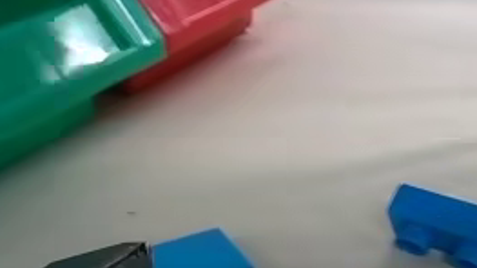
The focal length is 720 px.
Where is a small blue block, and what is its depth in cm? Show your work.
Location: (467, 232)
Edges: (443, 251), (459, 199)
Size in pixels = √((459 - 443)² + (251 - 199)²) = 54 px
Actual size ≈ 1.5 cm
Distance = focal length × actual size / size in pixels = 720 × 1.5 / 54 = 20.0 cm
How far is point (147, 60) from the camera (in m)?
0.250
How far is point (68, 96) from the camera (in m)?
0.217
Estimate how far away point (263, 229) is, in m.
0.208
